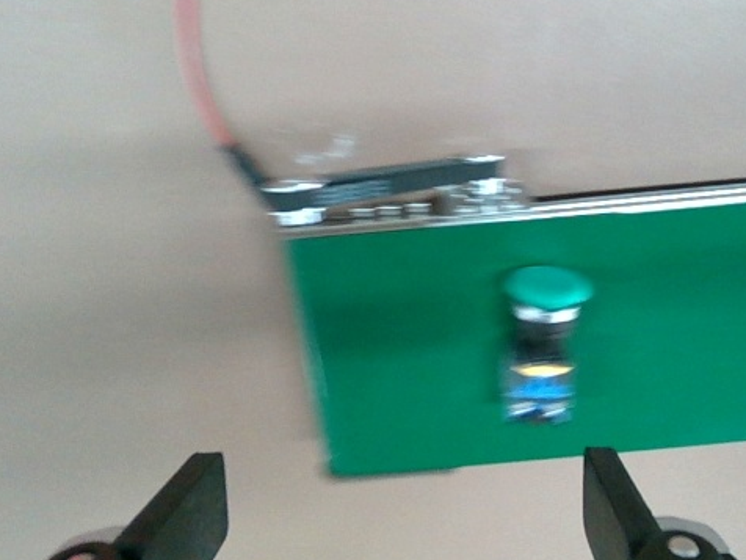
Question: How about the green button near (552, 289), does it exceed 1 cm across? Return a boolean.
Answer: True

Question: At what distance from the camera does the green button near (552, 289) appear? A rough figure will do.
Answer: 31 cm.

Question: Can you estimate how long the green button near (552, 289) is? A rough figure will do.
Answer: 5 cm.

